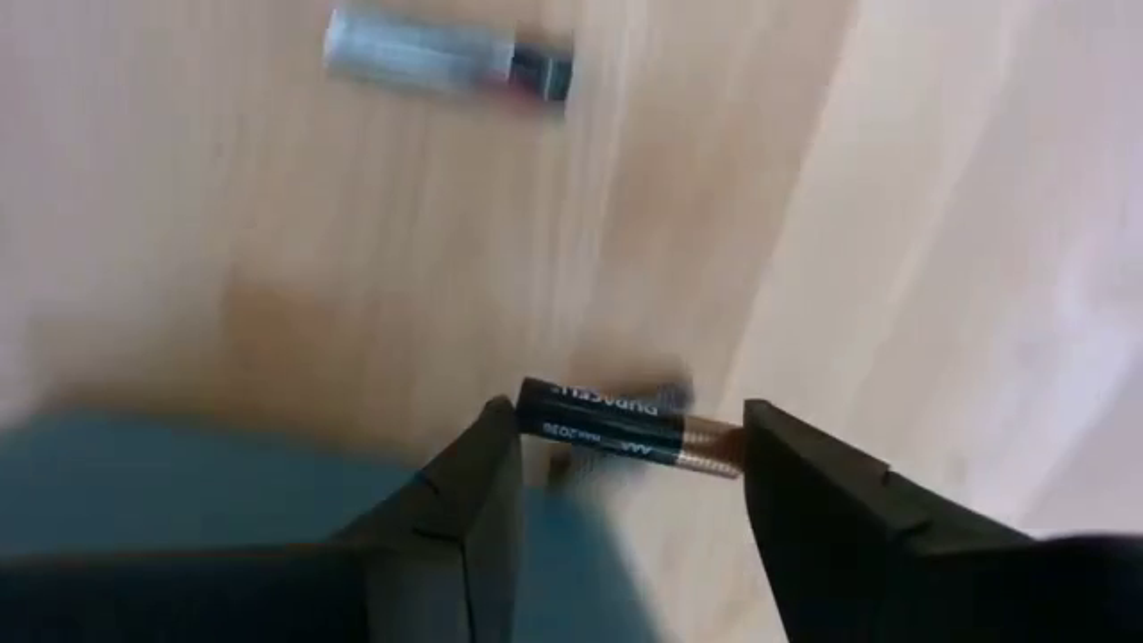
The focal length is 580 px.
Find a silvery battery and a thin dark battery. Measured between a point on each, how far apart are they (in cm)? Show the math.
Silvery battery: at (447, 52), depth ≈ 11.9 cm
Thin dark battery: at (608, 425), depth ≈ 9.3 cm
Gap in the image plane ≈ 7.9 cm
Depth gap = 11.9 - 9.3 = 2.6 cm
Total distance = sqrt(gap in the image plane^2 + depth gap^2) = sqrt(7.9^2 + 2.6^2) = 8.3 cm
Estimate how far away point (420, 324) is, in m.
0.152
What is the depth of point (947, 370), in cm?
17.9
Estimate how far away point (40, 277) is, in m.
0.136
